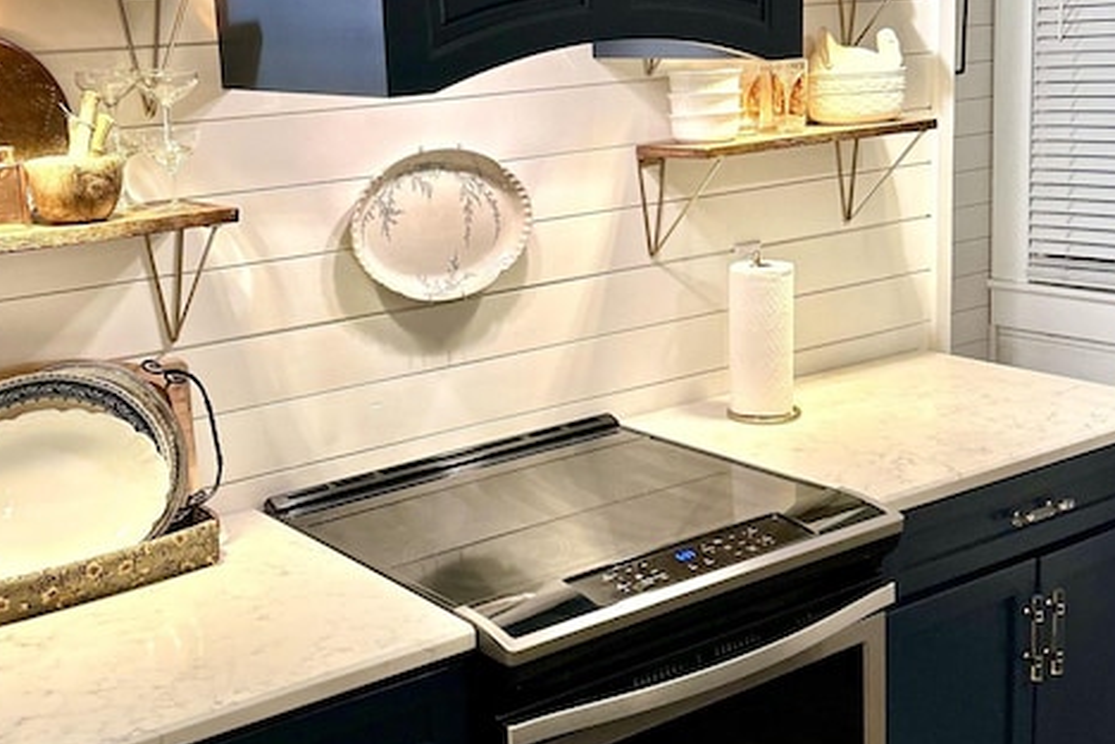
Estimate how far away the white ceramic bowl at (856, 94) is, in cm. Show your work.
Endpoints: (806, 100), (905, 97)
Actual span ≈ 18.5 cm
Span in pixels = √((905 − 806)² + (100 − 97)²) = 99 px
Focal length ≈ 1560 px
Distance = focal length × actual span ÷ span in pixels = 1560 × 18.5 ÷ 99 = 291.5 cm
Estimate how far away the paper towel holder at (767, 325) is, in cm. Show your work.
Endpoints: (755, 247), (755, 423)
Actual span ≈ 32.3 cm
Span in pixels = 423 − 247 = 176 px
Distance = focal length × actual span ÷ span in pixels = 1560 × 32.3 ÷ 176 = 286.3 cm
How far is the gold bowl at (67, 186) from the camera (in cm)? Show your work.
Endpoints: (27, 190), (122, 190)
Actual span ≈ 12.7 cm
Span in pixels = 122 − 27 = 95 px
Distance = focal length × actual span ÷ span in pixels = 1560 × 12.7 ÷ 95 = 208.5 cm
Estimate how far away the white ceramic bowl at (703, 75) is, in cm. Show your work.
Endpoints: (663, 70), (743, 68)
Actual span ≈ 14.2 cm
Span in pixels = √((743 − 663)² + (70 − 68)²) = 80 px
Distance = focal length × actual span ÷ span in pixels = 1560 × 14.2 ÷ 80 = 276.9 cm
